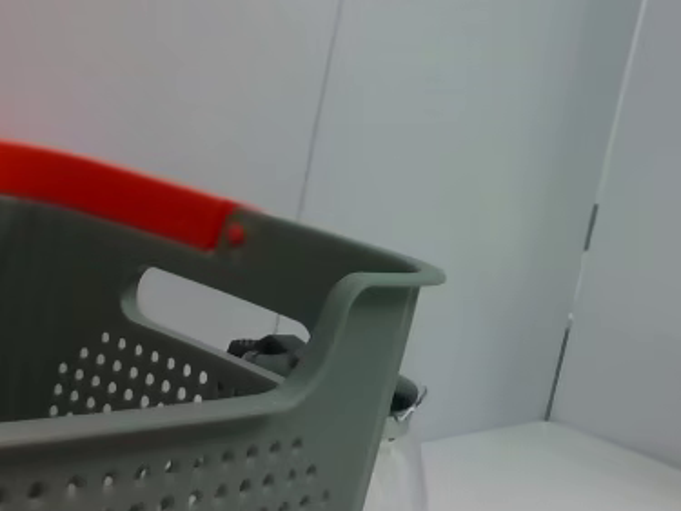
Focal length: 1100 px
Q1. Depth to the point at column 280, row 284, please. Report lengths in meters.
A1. Roughly 0.447 meters from the viewpoint.

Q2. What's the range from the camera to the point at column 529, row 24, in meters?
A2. 0.833 meters.

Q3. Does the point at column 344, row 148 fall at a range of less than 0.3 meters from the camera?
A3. No.

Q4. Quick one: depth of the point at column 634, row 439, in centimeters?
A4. Its depth is about 97.1 centimeters.

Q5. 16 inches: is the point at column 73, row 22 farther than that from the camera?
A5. Yes.

